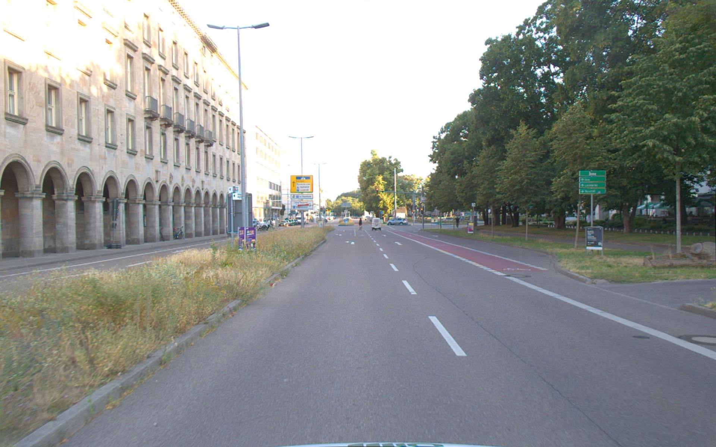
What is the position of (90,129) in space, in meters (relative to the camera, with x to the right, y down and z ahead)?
(-16.40, -5.17, 36.20)

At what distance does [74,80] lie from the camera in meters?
34.2

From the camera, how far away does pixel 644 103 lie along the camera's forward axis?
20166 millimetres

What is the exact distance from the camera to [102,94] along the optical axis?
38.0 m

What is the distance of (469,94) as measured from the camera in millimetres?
51894

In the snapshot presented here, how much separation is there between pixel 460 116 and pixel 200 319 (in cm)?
7227

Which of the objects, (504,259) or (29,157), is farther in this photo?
(29,157)

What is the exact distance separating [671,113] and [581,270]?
23.4 feet

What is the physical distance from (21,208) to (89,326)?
32.8 m

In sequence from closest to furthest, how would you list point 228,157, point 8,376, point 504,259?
1. point 8,376
2. point 504,259
3. point 228,157

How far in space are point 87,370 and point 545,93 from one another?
49.6 metres

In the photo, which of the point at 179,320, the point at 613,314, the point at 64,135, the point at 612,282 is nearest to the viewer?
the point at 179,320

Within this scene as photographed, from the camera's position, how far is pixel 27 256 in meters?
29.7

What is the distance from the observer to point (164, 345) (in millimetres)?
6205

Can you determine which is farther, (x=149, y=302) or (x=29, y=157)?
(x=29, y=157)

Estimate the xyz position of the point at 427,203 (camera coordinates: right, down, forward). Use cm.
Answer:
(830, -199, 7856)

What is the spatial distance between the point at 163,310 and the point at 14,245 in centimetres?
3179

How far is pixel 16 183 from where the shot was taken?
3442 cm

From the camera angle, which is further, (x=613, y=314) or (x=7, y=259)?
(x=7, y=259)

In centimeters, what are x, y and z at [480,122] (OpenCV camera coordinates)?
(1046, -834, 5420)

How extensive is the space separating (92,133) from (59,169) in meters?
4.79

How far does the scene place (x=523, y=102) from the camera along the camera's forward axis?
162 feet

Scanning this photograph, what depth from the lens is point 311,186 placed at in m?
53.2
